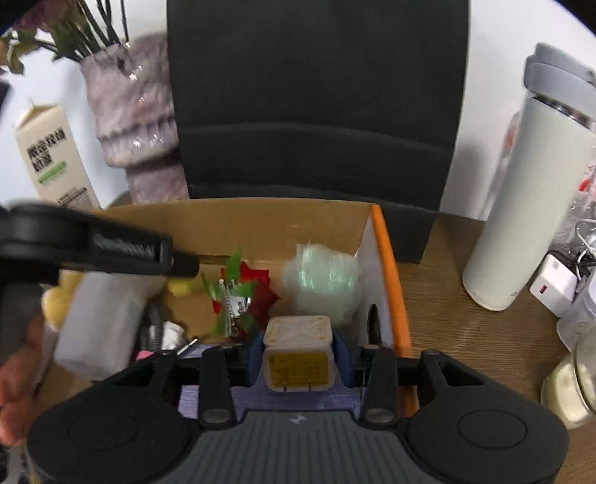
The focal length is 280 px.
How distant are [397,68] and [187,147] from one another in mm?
204

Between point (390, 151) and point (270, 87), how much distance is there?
0.368 feet

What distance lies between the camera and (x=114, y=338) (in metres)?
0.155

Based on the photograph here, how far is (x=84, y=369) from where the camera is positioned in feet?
0.477

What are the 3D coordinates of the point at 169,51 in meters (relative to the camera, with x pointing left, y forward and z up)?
(0.118, 0.171, 0.195)

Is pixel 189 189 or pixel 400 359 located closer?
pixel 400 359

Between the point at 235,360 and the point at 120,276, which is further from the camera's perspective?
the point at 120,276

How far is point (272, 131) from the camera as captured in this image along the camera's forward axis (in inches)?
8.65

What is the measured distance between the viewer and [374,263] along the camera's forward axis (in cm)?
19.0

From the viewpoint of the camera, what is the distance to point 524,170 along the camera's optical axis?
0.142 meters

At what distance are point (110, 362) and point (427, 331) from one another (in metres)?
0.244

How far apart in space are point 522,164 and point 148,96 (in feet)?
1.125

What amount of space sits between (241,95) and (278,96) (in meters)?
0.033

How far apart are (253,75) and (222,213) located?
0.412 feet

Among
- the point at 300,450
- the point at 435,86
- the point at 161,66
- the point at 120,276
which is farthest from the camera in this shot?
the point at 161,66

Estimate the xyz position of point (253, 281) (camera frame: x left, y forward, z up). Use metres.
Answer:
(0.034, 0.199, -0.010)

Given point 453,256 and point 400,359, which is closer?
point 400,359

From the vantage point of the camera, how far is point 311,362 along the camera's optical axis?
0.379ft

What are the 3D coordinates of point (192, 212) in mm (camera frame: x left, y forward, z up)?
(99, 236, 50)

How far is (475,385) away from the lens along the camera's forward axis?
66mm

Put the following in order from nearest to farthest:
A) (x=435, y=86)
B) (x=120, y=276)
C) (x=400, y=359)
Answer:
(x=400, y=359) < (x=435, y=86) < (x=120, y=276)

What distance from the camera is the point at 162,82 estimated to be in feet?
0.717

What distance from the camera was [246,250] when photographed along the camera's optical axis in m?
0.262
